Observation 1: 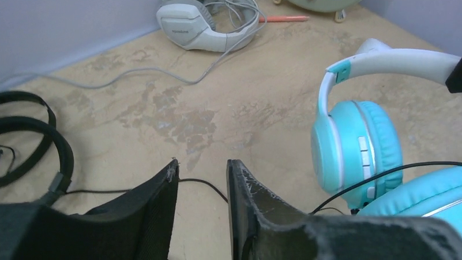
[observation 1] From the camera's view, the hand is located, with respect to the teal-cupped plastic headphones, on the left.
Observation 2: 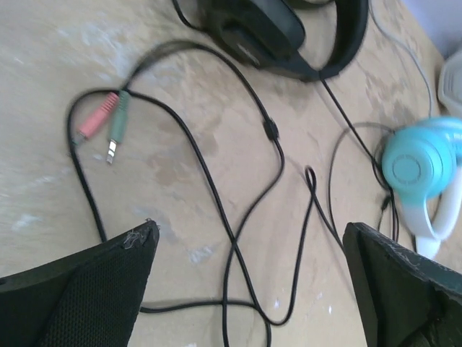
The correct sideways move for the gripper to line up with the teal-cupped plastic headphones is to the right.
